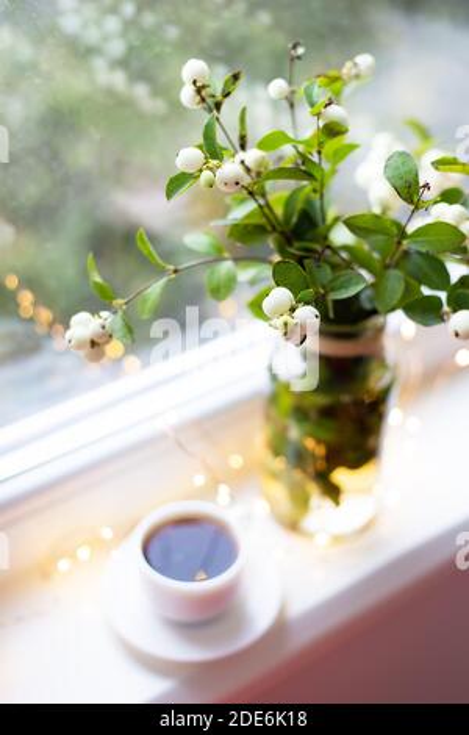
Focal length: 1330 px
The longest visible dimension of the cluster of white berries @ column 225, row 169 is 5 cm.
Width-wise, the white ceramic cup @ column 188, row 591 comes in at 7 cm.
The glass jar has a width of 8 cm.
